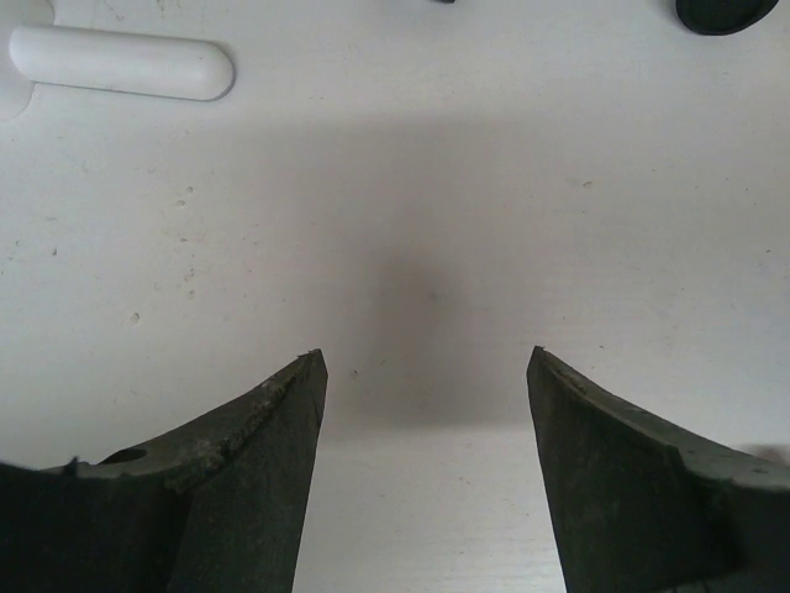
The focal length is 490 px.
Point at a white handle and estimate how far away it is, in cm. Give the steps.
Location: (163, 67)
Edges: (118, 90), (124, 34)
Apparent span = sqrt((124 - 118)**2 + (90 - 34)**2) = 56 px
True span ~ 2.5 cm
Distance = focal length * true span / apparent span = 490 * 2.5 / 56 = 21.9 cm
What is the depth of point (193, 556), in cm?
6.6
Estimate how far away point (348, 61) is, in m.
0.22
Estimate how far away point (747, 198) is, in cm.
19.4
